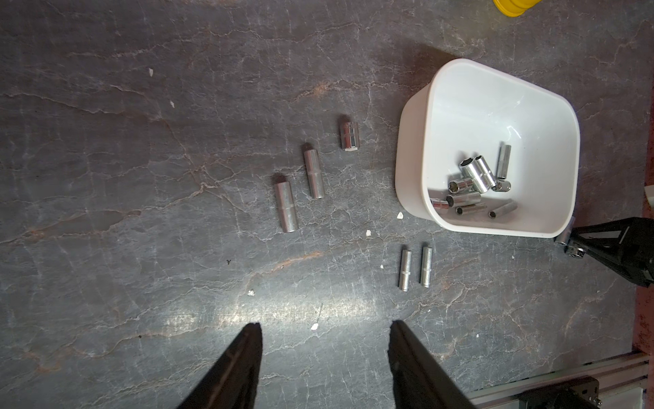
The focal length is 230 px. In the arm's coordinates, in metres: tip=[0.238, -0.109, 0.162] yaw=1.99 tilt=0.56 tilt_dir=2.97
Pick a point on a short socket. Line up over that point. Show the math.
Short socket: pixel (460, 185)
Where the gripper would land: (276, 253)
Error right in the image ≈ 0.233 m
Error up in the image ≈ 0.069 m
Image right, in the arm's axes = (cos(yaw), sin(yaw)) = (cos(1.99), sin(1.99)) = (-0.407, 0.913)
Image up, in the arm's axes = (-sin(yaw), cos(yaw)) = (-0.913, -0.407)
Move = error right × image right + error up × image up = 0.233 × (-0.407, 0.913) + 0.069 × (-0.913, -0.407) = (-0.158, 0.185) m
Goal = tip + move = (0.238, -0.109) + (-0.158, 0.185) = (0.080, 0.076) m
Length of the move = √((-0.158)² + 0.185²) = 0.243 m
Lined up before the move (within 0.02 m)? 0.243 ≥ 0.02, so no
